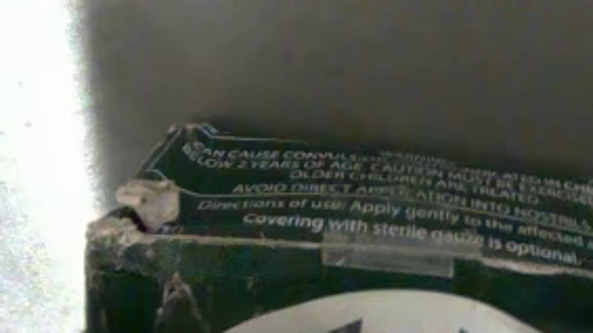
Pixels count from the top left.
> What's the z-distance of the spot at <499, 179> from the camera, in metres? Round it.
Around 0.08 metres.
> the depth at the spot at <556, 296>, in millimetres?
Estimated at 62 millimetres.
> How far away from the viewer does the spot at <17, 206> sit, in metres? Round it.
Estimated at 0.09 metres.
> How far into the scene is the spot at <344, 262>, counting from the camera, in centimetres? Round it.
The depth is 6 centimetres.
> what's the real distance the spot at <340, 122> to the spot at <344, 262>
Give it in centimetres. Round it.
approx 2 centimetres
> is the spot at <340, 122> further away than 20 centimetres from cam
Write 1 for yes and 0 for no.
0
